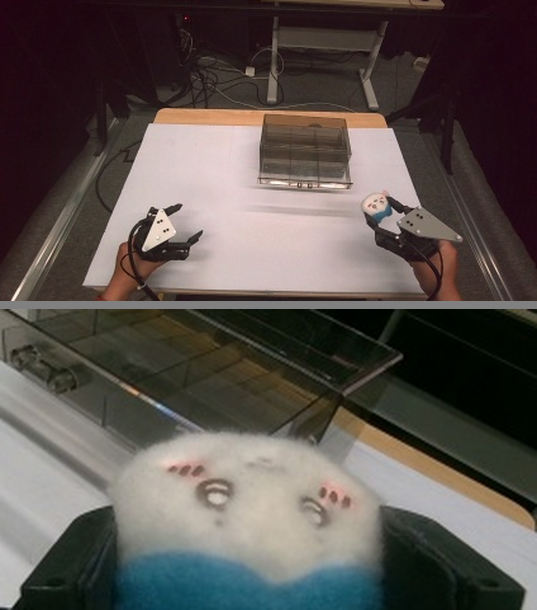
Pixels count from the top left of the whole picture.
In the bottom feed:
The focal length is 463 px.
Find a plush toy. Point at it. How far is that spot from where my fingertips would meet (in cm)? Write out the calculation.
Where the fingertips would meet: pixel (249, 553), depth ≈ 11.2 cm
Plush toy: pixel (247, 560), depth ≈ 7.4 cm
Forward = object depth - fingertip depth = 7.4 - 11.2 = -3.8 cm
Right of the fingertips ≈ -0.3 cm
Down from the fingertips ≈ -0.1 cm
Distance = √(forward² + right² + down²) = √((-3.8)² + (-0.3)² + (-0.1)²) = 3.8 cm
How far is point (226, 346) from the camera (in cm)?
26.1
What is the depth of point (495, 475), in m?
1.583
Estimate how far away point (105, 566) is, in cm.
7.9
